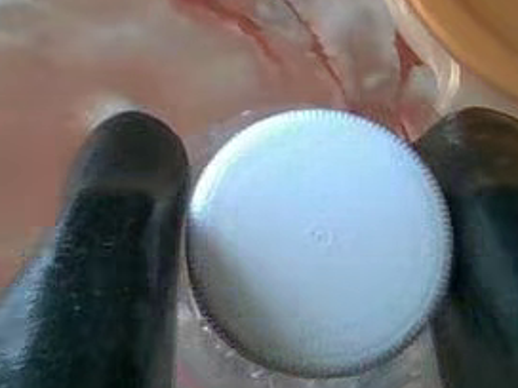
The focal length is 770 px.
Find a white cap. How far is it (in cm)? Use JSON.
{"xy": [317, 210], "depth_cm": 8.4}
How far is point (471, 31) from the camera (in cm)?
17.8
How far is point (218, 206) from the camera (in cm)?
8.5
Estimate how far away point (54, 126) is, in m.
0.230
